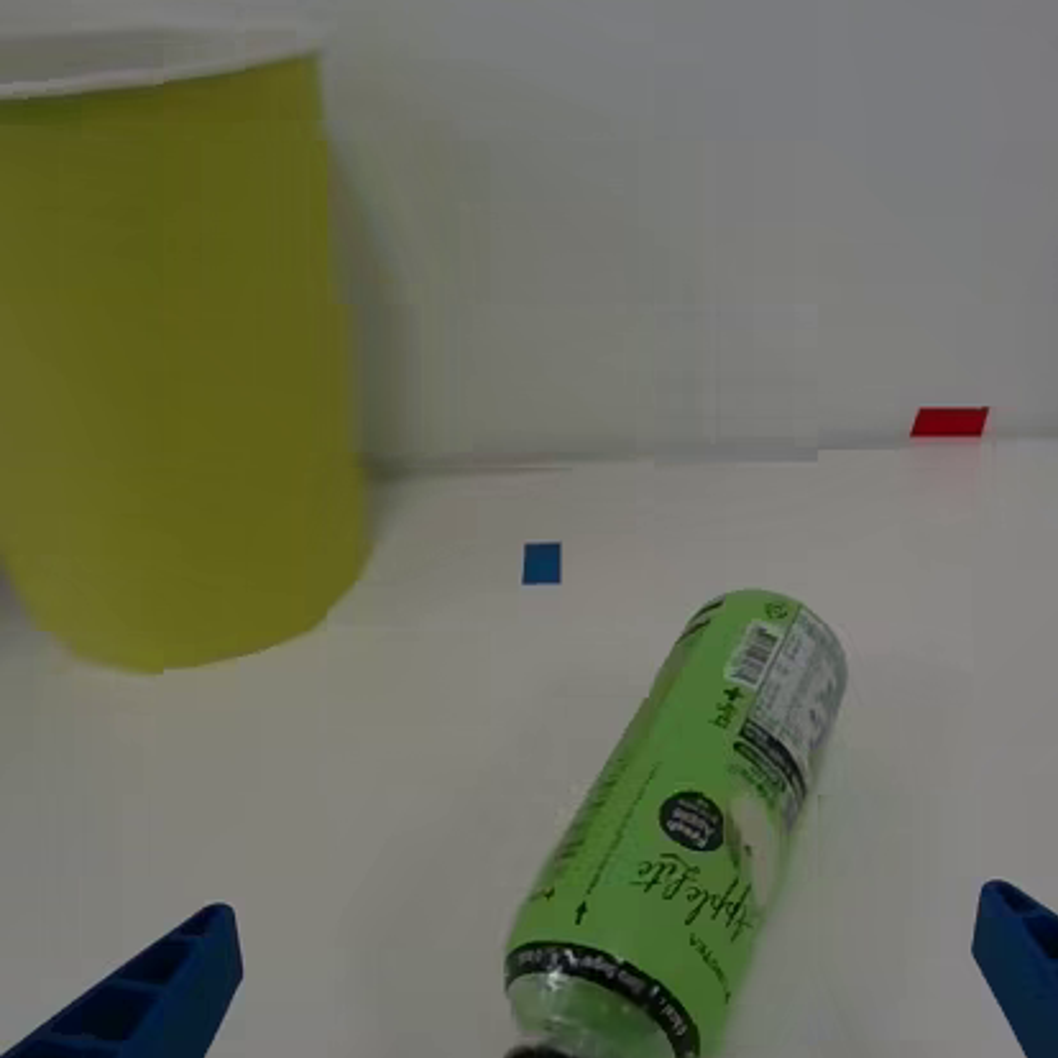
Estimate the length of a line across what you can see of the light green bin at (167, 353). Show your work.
Physical size ≈ 27.8 cm
Edges: (183, 668), (184, 29)
Size in pixels = √((184 - 183)² + (668 - 29)²) = 639 px
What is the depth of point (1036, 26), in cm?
45.8
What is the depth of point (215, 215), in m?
0.337
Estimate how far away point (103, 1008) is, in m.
0.113
